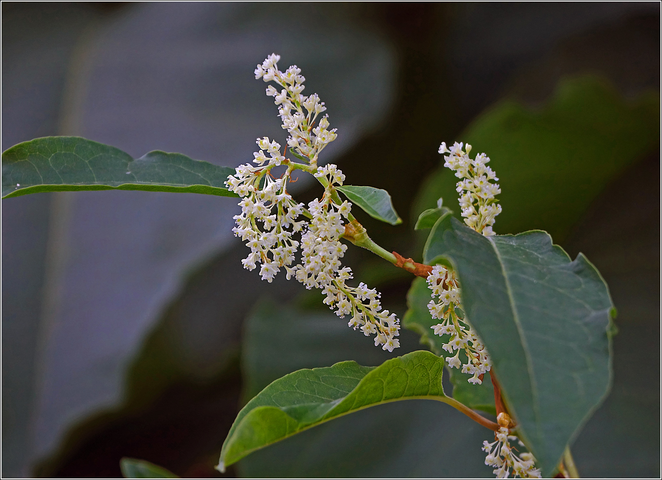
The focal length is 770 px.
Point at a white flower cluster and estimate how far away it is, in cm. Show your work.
Pixel: (333, 272)
Endpoints: (315, 174), (375, 346)
Apparent size = √((375 - 315)² + (346 - 174)²) = 182 px
True size ≈ 4.9 cm
Depth = focal length · true size / apparent size = 770 · 4.9 / 182 = 20.7 cm
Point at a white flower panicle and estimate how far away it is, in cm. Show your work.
Pixel: (284, 212)
Endpoints: (257, 67), (382, 347)
Apparent size = √((382 - 257)² + (347 - 67)²) = 307 px
True size ≈ 8.4 cm
Depth = focal length · true size / apparent size = 770 · 8.4 / 307 = 21.1 cm
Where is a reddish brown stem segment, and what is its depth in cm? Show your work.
Pixel: (412, 266)
Endpoints: (393, 253), (430, 273)
Apparent size = √((430 - 393)² + (273 - 253)²) = 42 px
True size ≈ 1.2 cm
Depth = focal length · true size / apparent size = 770 · 1.2 / 42 = 22.0 cm
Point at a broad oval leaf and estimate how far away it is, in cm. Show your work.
Pixel: (328, 398)
Endpoints: (229, 432), (443, 360)
Apparent size = √((443 - 229)² + (432 - 360)²) = 226 px
True size ≈ 6.3 cm
Depth = focal length · true size / apparent size = 770 · 6.3 / 226 = 21.5 cm
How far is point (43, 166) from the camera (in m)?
0.227
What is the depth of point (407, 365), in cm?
22.2
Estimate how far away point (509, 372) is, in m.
0.166
